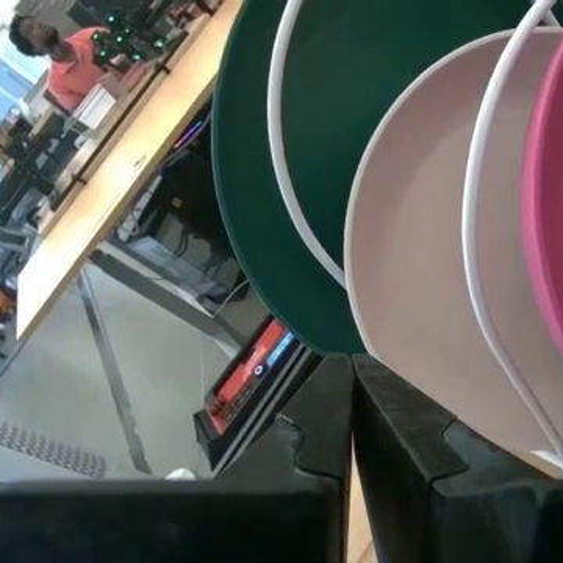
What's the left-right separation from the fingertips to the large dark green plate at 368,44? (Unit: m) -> Around 0.02 meters to the right.
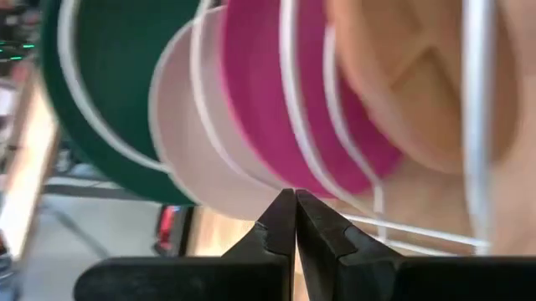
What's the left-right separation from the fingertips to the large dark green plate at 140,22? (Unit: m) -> Around 0.11 meters to the left.
